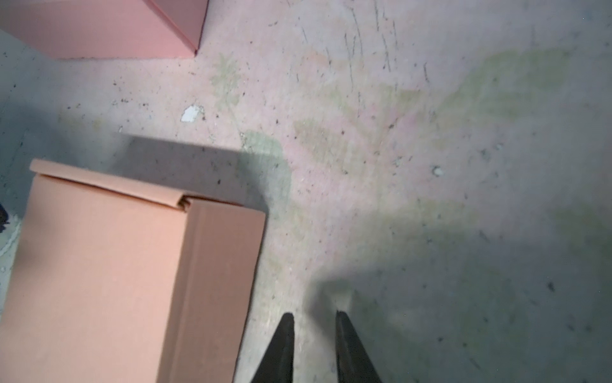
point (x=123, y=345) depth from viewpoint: 0.09 meters
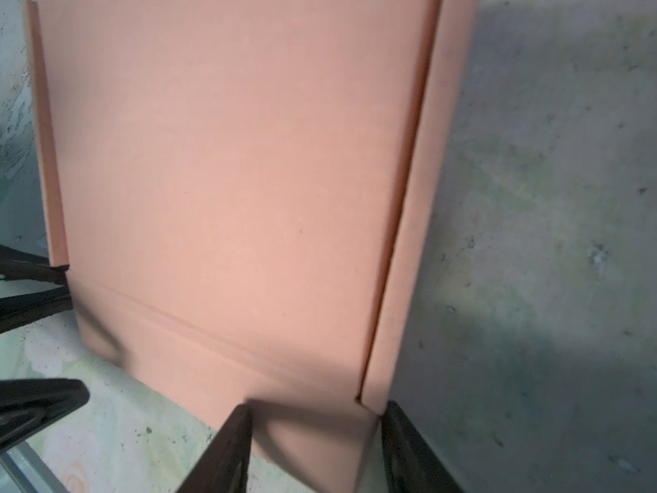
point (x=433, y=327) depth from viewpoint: 0.11 meters
